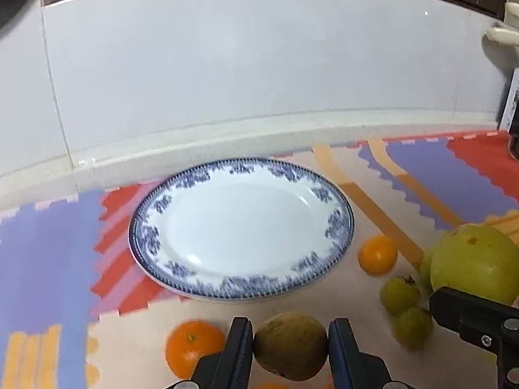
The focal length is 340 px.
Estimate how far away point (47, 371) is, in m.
0.191
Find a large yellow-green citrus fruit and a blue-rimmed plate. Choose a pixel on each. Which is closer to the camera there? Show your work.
Large yellow-green citrus fruit: at (477, 263), depth ≈ 12.1 cm
Blue-rimmed plate: at (332, 255), depth ≈ 28.5 cm
Compare the depths: 12.1 < 28.5
Answer: large yellow-green citrus fruit
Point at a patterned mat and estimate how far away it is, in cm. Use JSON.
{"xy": [38, 255], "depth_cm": 28.4}
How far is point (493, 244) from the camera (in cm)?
12.2
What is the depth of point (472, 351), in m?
0.222
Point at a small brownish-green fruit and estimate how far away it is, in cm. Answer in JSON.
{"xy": [291, 346], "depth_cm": 11.0}
